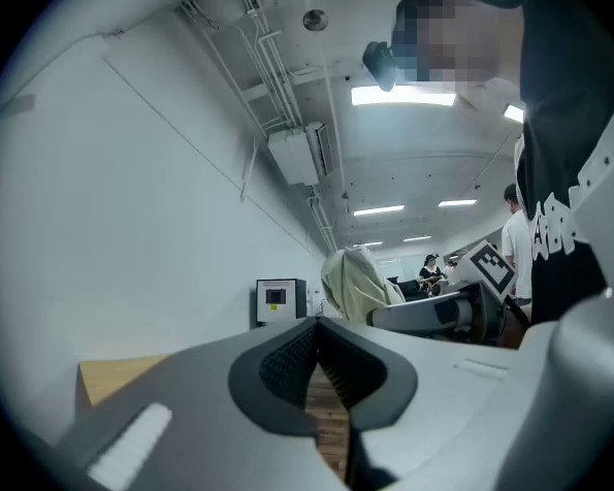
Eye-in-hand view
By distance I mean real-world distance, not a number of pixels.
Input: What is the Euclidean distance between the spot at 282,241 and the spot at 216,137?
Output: 5.5 feet.
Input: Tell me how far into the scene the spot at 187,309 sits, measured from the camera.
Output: 2.7 feet.
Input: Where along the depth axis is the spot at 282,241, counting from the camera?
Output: 8.2 feet.
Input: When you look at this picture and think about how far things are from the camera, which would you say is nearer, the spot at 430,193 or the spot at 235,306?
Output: The spot at 235,306.
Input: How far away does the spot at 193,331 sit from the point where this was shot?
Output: 2.7 feet.
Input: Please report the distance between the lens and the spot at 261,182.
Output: 6.7 feet.
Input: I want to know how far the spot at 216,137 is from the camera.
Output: 3.8 feet.
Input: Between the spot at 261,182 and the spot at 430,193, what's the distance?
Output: 15.4 feet.
